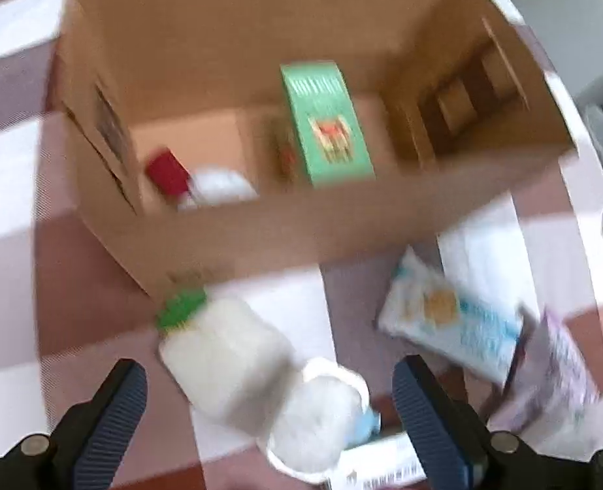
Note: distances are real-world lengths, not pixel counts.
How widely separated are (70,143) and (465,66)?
23.6cm

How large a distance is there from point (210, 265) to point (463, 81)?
0.201m

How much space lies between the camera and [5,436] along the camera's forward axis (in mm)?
208

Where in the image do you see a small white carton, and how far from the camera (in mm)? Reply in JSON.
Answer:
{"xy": [379, 472], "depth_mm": 234}

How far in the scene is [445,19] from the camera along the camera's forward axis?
23.6 cm

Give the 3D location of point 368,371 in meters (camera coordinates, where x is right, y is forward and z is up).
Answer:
(0.050, 0.283, -0.092)

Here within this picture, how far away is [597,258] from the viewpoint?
374 millimetres

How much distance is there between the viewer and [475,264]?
32.9 cm

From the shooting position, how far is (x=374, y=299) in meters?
0.299

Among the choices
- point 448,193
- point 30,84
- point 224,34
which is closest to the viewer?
point 448,193

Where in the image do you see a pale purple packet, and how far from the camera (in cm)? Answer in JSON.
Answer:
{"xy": [556, 374], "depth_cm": 26.8}

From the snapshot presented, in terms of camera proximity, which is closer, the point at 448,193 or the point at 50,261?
the point at 448,193

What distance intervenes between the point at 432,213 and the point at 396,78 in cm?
14.6

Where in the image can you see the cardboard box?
[255, 237]

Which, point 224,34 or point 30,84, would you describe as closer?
point 224,34

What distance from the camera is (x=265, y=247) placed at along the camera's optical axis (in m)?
0.205

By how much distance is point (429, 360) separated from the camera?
0.295 meters

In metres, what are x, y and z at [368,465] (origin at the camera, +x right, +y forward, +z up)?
(0.047, 0.234, -0.144)

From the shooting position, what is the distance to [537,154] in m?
0.162

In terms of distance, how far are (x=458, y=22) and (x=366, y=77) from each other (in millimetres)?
104
